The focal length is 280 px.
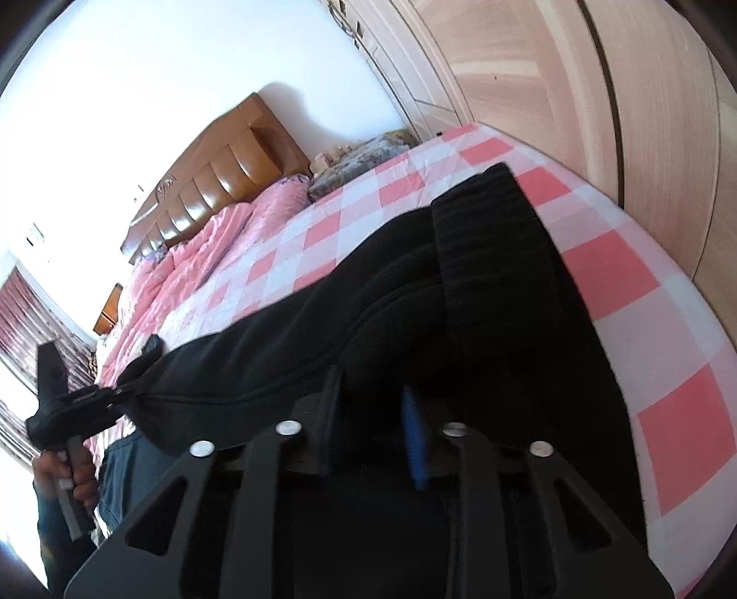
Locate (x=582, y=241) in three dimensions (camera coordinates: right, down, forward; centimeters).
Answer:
(14.0, -4.3, 14.8)

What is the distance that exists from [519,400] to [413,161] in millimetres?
341

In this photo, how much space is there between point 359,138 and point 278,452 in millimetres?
1743

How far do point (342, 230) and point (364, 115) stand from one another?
145.4cm

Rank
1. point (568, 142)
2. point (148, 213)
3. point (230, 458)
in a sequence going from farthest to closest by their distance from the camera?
point (148, 213) > point (568, 142) > point (230, 458)

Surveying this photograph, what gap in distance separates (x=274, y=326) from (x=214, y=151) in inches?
66.04

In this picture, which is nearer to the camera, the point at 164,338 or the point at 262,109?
the point at 164,338

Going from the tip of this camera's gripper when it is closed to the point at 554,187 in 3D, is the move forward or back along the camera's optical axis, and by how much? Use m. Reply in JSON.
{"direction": "forward", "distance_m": 0.058}

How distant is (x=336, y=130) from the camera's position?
142.9 cm

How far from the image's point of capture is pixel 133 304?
1296mm

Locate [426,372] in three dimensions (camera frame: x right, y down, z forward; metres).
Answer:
(0.023, 0.027, 0.114)

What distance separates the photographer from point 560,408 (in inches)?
3.95

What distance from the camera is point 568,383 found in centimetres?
10.3

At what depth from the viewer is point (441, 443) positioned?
0.075m

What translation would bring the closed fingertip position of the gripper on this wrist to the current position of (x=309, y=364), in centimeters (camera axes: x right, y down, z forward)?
(-3.9, -0.1, 3.9)

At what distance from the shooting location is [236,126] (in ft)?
4.066

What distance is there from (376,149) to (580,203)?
1.296 metres

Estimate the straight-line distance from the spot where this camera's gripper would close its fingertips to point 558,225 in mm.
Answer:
166

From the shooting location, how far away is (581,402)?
0.096 metres

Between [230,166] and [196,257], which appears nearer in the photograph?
[196,257]

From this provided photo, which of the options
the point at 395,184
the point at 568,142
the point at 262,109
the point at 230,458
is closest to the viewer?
the point at 230,458

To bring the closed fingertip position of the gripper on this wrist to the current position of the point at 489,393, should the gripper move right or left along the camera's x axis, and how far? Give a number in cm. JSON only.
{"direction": "right", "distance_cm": 5.1}

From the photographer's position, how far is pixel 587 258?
0.139 m

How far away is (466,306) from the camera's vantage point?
0.105 meters

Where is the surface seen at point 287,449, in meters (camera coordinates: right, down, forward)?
(-0.024, 0.041, 0.071)

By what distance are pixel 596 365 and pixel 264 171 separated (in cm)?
166.3

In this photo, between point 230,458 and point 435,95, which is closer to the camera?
point 230,458
